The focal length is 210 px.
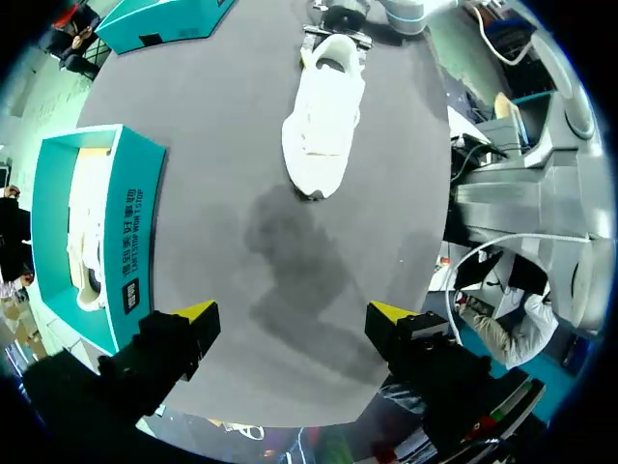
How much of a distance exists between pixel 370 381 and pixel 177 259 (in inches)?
22.72

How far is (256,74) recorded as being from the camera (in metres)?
0.299

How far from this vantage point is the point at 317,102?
0.239m

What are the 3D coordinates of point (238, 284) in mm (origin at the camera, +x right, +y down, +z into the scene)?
(-113, 95, 345)

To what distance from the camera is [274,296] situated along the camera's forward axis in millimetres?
360

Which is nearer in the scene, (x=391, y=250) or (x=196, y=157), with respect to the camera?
(x=196, y=157)

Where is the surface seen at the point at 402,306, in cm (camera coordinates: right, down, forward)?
(23.5, 17.8, 41.7)

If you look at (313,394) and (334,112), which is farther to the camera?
(313,394)

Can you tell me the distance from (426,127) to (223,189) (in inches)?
18.29

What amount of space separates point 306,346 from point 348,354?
0.361 ft

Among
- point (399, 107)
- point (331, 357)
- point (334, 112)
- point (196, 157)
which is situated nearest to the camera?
point (334, 112)

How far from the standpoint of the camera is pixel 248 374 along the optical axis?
376 millimetres

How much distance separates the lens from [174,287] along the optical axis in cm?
32.3

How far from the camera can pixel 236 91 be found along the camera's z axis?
0.298 metres

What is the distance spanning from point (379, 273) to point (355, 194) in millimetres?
167

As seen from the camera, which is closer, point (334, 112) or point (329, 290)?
point (334, 112)

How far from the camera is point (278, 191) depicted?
0.337 meters

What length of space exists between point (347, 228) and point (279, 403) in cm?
49.4

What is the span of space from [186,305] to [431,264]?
54.4 cm

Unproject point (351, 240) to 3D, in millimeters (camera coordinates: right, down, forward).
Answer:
(92, 16, 372)

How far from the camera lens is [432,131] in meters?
0.378

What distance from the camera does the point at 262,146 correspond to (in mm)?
322

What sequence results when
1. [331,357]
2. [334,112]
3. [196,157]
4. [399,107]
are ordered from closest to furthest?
[334,112], [196,157], [399,107], [331,357]
